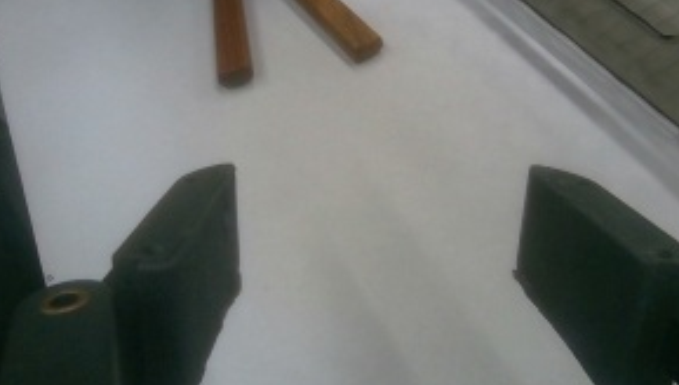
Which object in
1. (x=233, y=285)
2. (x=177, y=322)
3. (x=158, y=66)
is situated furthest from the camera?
(x=158, y=66)

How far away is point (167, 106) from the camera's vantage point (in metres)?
0.226

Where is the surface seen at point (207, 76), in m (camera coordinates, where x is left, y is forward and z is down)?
(0.061, 0.233, -0.054)

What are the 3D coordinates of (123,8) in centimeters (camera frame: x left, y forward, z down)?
(11.3, 25.9, -9.6)

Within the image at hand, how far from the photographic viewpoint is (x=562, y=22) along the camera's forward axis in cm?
22.8

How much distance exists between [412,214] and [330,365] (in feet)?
0.203

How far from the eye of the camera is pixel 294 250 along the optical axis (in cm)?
18.9

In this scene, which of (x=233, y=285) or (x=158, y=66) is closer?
(x=233, y=285)

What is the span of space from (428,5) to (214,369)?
0.624 feet

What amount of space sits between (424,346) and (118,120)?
6.25 inches

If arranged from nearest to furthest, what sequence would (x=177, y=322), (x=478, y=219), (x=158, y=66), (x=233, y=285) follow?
1. (x=177, y=322)
2. (x=233, y=285)
3. (x=478, y=219)
4. (x=158, y=66)

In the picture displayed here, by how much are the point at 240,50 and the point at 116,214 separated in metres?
0.088

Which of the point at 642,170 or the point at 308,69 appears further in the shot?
the point at 308,69

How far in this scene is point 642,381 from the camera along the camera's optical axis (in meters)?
0.074

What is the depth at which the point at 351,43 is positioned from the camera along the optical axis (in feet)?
0.744

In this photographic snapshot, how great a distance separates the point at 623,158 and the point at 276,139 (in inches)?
5.49

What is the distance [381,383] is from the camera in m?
0.166

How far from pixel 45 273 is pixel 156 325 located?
0.147 m

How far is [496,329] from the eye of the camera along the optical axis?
17.2 cm

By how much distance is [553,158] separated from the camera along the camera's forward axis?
203mm

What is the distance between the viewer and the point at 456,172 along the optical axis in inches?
7.95

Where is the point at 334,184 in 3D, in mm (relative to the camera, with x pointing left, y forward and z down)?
(2, 202, -3)
